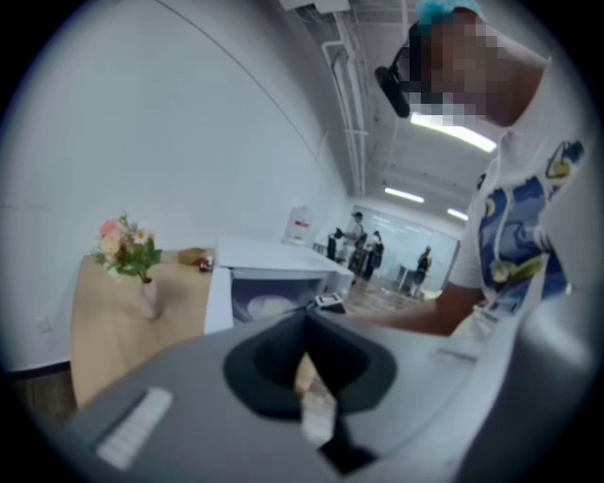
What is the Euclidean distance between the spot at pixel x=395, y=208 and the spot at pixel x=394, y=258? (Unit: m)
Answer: Straight line: 1.73 m.
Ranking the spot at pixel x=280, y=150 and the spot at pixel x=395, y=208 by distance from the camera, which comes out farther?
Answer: The spot at pixel x=395, y=208 is further away.
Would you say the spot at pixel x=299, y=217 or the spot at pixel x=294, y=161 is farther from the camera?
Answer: It would be the spot at pixel x=299, y=217.
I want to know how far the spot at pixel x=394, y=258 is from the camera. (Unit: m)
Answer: 4.38 m.
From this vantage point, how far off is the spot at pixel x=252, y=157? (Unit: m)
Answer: I'd estimate 1.10 m.
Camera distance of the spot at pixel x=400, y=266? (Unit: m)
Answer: I'd say 4.26 m.
